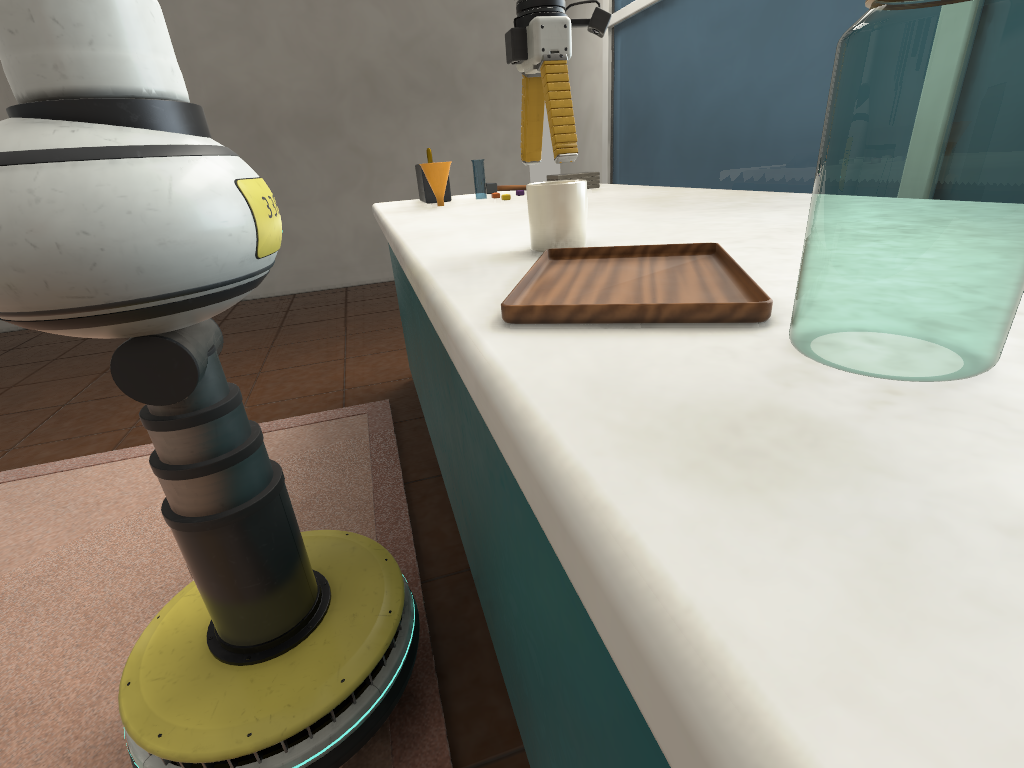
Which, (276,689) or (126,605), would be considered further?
(126,605)

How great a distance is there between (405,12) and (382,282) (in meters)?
2.102

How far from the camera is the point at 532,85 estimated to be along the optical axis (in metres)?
0.696

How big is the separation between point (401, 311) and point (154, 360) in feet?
5.171

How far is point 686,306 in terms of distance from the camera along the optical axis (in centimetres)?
39.6

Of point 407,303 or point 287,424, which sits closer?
point 407,303

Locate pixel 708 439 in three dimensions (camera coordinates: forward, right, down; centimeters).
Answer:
(24.4, 9.7, 2.7)

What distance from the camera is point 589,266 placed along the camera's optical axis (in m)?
0.621

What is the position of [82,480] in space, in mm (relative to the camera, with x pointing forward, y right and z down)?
(1774, -1537, 345)

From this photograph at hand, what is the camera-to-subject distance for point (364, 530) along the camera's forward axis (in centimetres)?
141.7

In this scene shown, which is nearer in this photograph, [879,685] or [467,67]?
[879,685]

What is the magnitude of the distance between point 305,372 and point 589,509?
2.679 metres

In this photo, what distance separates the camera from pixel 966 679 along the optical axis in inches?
5.12

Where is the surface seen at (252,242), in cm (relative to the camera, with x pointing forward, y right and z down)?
(56.7, -29.7, -16.2)

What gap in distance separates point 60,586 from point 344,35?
158.94 inches

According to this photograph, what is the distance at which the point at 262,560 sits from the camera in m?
0.735

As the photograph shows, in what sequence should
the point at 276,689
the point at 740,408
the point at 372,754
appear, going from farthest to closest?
the point at 372,754
the point at 276,689
the point at 740,408

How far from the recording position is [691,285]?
50.2 centimetres

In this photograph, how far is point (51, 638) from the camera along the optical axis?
3.777ft

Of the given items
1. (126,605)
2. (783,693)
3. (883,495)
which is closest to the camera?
(783,693)

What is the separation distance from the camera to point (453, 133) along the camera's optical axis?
4249mm

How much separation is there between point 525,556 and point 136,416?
247.8 cm

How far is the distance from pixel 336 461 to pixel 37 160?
4.669 ft
